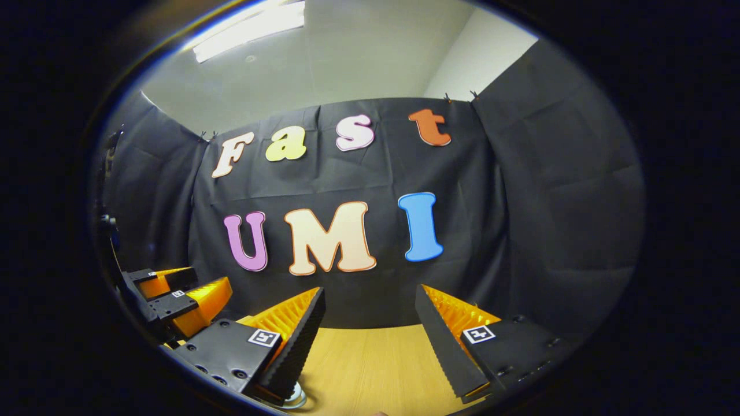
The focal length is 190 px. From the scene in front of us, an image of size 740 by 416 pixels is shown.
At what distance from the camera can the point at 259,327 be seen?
0.073 m

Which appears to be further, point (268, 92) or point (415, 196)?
point (268, 92)

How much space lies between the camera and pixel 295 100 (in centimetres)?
226.5

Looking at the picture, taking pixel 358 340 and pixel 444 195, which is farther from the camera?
pixel 444 195

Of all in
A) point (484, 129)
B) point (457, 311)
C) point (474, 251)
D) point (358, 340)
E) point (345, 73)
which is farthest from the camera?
point (345, 73)

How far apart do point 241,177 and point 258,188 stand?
16.7 cm

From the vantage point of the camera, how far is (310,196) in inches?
32.23

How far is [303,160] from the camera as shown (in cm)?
87.8

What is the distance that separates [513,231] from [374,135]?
891 millimetres

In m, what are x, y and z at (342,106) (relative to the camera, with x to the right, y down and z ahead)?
(-0.167, -0.745, 0.964)

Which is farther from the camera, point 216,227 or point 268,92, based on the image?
point 268,92

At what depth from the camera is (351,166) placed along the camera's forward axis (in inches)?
33.76

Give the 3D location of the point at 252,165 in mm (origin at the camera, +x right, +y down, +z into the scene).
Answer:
(-661, -308, 874)

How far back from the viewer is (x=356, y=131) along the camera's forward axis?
90.3 cm

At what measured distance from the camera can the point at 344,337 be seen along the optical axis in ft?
2.087

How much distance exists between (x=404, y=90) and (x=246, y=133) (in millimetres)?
2347

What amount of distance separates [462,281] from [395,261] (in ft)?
1.093

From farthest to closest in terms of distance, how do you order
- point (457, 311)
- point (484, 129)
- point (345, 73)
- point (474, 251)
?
1. point (345, 73)
2. point (484, 129)
3. point (474, 251)
4. point (457, 311)

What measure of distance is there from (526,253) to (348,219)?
84.2 centimetres

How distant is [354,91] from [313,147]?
2122mm

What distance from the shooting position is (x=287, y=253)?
0.763 metres

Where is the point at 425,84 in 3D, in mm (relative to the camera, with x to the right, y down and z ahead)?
(801, -2118, 1978)

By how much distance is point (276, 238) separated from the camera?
776 mm
